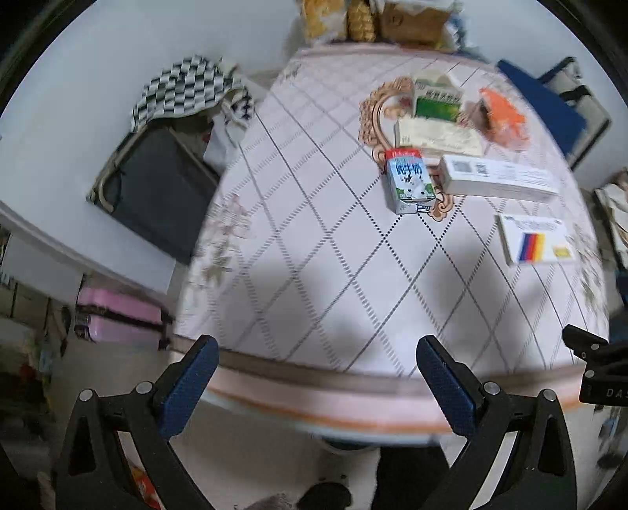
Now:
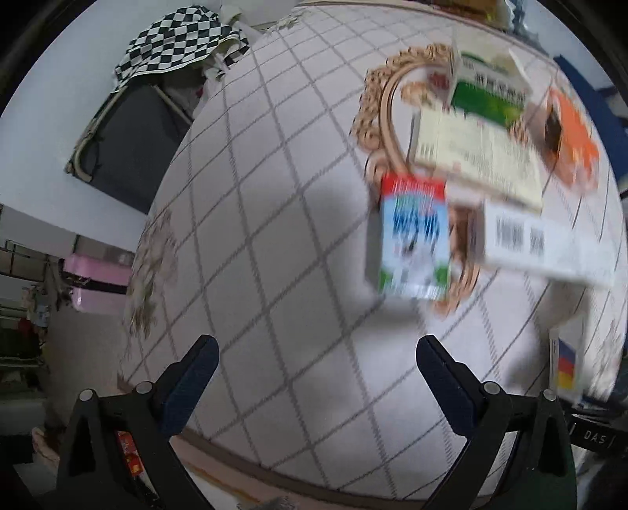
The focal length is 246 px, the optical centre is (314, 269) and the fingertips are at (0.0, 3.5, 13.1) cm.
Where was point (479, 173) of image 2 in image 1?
[439, 146]
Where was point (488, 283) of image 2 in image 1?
[461, 200]
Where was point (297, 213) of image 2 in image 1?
[338, 181]
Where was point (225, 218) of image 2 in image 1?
[287, 191]
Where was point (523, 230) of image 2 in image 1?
[470, 163]
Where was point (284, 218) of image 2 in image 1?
[330, 185]
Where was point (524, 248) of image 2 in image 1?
[473, 172]
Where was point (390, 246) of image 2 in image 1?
[397, 177]
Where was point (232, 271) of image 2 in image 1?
[300, 219]
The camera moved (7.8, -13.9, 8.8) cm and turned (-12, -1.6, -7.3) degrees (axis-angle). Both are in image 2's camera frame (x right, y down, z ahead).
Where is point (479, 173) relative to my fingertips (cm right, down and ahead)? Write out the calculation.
Match in image 1: (439, 146)
Lens distortion: too large to triangulate
Depth ≈ 17.3 cm
Right of the camera ≈ 15.0 cm
Down from the camera ≈ -8.8 cm
From the fingertips = (right, down, depth) − fingertips = (15.0, -8.8, 17.3) − (0.0, 3.5, 13.1) = (15.0, -12.3, 4.2) cm
If I closed now, would that point be between the fingertips? no
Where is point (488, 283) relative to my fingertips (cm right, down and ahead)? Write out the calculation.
Match in image 1: (461, 200)
Lens distortion: too large to triangulate
Depth ≈ 17.3 cm
Right of the camera ≈ 15.0 cm
Down from the camera ≈ 1.1 cm
From the fingertips = (right, down, depth) − fingertips = (15.0, 1.1, 17.3) − (0.0, 3.5, 13.1) = (15.0, -2.4, 4.2) cm
If I closed now, would that point be between the fingertips? no
